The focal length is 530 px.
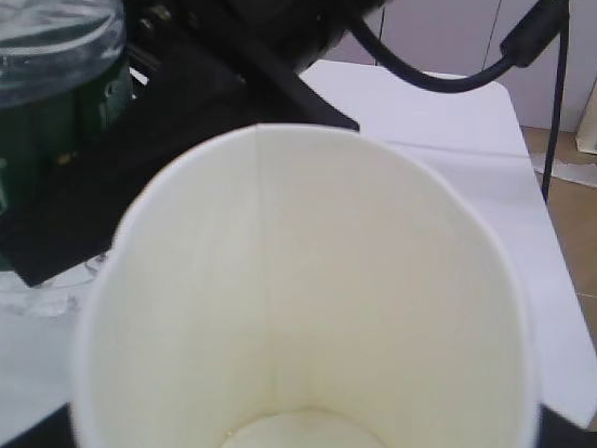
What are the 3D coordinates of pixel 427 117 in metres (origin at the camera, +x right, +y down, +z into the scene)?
(0.113, -0.093, 0.467)

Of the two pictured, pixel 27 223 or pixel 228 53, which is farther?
pixel 228 53

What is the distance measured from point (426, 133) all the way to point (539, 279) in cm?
17.8

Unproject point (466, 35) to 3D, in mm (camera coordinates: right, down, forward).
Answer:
(534, -600, 1704)

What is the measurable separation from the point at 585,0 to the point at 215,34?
1.823m

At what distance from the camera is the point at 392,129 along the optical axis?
17.55 inches

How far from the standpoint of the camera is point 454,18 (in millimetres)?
1685

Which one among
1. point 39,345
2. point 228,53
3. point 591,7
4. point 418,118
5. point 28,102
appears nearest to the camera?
point 28,102

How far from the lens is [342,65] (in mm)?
562

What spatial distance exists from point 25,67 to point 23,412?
15.0cm

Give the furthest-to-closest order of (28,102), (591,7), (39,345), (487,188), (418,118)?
1. (591,7)
2. (418,118)
3. (487,188)
4. (39,345)
5. (28,102)

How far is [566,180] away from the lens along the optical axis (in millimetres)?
1677

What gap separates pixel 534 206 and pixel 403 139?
117 millimetres

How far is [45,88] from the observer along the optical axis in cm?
13.4

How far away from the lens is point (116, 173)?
0.478ft

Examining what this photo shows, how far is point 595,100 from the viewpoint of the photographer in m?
1.784

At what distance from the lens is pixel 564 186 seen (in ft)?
5.403

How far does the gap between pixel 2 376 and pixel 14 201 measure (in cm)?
12.8

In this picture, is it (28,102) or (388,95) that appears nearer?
(28,102)

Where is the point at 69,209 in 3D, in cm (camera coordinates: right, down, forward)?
(-6.1, -0.4, 14.2)

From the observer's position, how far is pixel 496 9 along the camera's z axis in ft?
5.393

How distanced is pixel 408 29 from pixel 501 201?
150.8 centimetres
